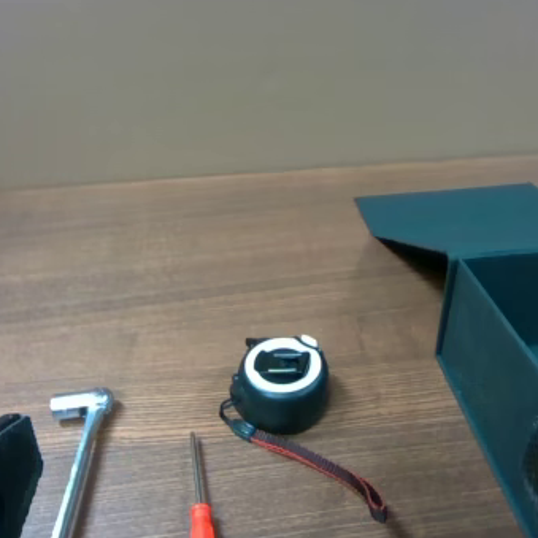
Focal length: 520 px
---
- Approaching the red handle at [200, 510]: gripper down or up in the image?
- down
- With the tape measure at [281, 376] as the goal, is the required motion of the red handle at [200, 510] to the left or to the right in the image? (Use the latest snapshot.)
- right
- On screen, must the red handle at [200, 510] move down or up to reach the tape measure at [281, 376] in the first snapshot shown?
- up
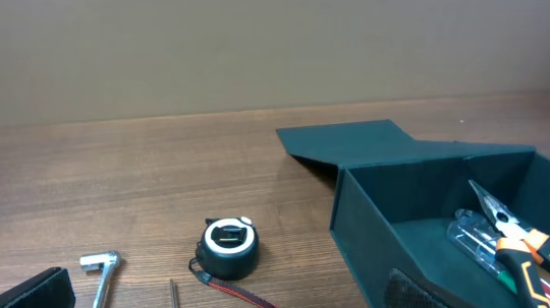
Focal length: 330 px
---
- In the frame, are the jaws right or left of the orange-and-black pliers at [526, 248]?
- left
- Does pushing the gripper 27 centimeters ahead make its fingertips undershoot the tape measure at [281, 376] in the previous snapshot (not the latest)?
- nope
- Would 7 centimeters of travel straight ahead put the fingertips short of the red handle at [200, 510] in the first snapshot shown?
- yep
